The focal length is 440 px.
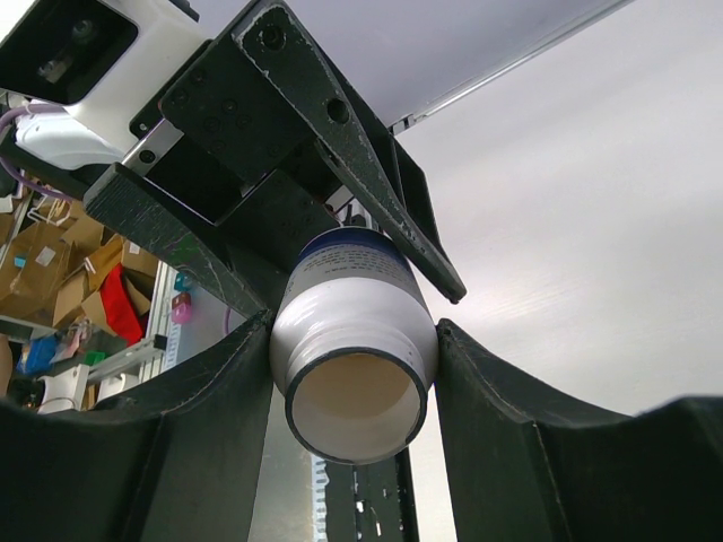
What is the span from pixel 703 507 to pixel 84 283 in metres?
3.01

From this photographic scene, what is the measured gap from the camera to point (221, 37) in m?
0.16

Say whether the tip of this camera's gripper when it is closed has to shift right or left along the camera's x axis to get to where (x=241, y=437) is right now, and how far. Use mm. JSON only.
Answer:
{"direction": "left", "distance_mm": 26}

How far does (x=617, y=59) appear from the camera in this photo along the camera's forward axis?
1.750ft

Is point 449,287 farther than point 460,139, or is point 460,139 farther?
point 460,139

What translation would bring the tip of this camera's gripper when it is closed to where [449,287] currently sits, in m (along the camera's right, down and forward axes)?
(0.034, -0.012, 0.014)

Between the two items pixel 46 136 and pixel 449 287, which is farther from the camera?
pixel 46 136

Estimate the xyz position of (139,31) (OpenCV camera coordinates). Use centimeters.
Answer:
(-8.0, -8.5, 15.6)

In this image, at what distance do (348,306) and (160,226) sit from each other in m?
0.10

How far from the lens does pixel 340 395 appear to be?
11.7 cm

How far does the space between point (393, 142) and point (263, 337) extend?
0.379ft

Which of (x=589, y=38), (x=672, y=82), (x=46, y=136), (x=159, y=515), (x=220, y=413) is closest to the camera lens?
(x=159, y=515)

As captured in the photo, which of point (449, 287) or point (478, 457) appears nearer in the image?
point (478, 457)

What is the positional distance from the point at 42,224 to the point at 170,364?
268.6cm

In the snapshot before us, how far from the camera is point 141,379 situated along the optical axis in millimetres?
887

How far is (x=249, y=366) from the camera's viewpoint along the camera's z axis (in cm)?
10.9

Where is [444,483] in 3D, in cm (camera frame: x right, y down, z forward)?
(8.6, 22.7, 46.7)

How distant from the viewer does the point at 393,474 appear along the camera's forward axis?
504 millimetres

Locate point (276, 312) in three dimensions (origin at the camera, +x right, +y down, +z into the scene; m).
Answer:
(-0.035, 0.017, 0.178)

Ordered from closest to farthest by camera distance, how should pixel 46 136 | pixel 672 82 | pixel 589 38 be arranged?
pixel 46 136, pixel 672 82, pixel 589 38

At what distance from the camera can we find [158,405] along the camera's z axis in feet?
0.23

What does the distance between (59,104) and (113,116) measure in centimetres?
1.8

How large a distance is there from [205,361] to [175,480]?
0.110ft

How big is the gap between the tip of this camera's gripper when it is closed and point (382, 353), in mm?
44

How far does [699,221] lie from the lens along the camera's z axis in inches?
16.46

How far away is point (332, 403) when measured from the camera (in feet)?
0.38

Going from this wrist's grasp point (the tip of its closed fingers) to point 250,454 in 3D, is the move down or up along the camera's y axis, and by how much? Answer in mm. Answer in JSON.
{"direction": "down", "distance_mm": 29}
